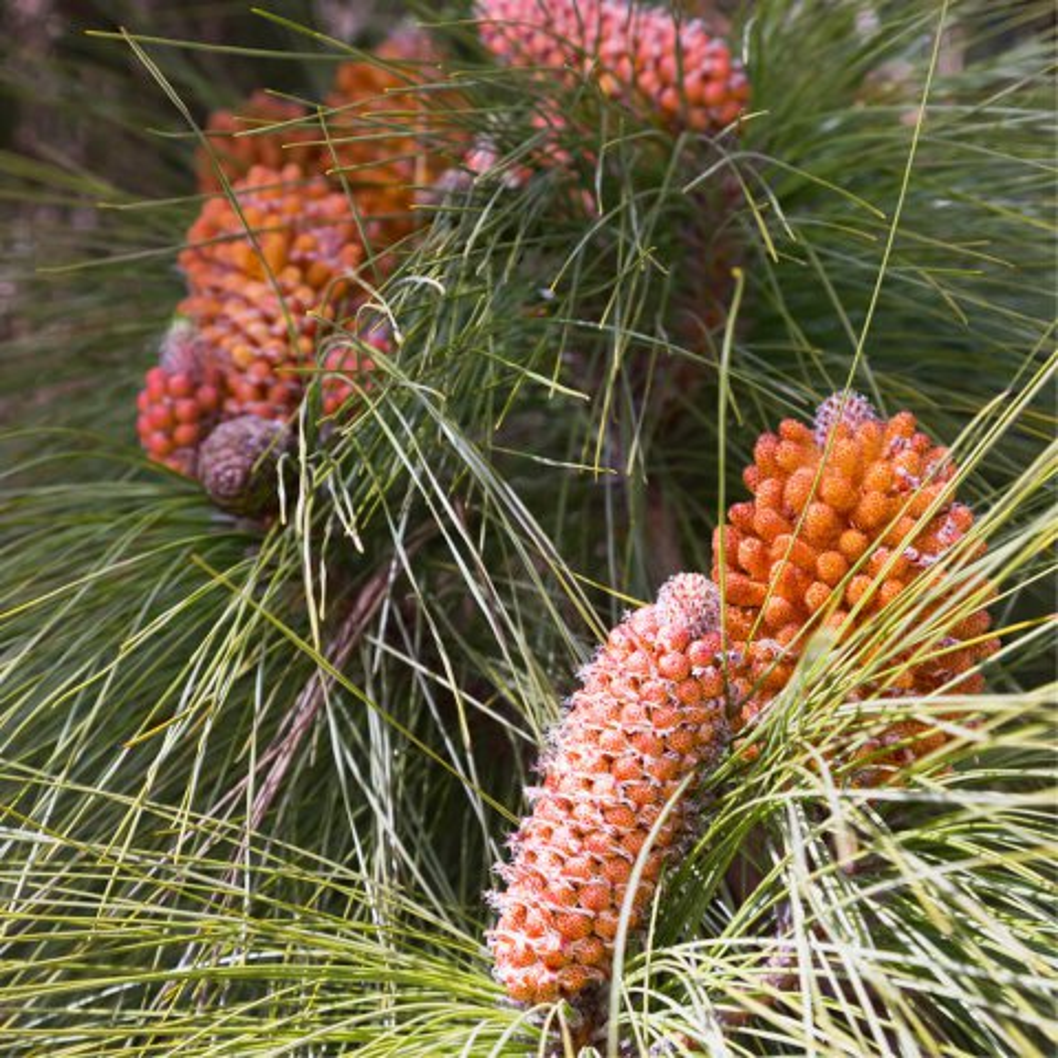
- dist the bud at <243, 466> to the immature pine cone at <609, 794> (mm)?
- About 175mm apart.
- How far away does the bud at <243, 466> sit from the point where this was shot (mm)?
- 687mm, roughly.
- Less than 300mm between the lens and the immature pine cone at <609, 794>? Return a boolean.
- False
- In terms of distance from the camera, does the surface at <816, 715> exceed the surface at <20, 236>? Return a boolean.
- False
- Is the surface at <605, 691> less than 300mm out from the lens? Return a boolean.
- False
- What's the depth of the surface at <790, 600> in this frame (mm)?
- The camera is 593mm from the surface at <790, 600>.
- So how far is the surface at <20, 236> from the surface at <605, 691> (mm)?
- Around 403mm, point to point.
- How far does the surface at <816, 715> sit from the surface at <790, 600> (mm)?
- Just about 43mm.
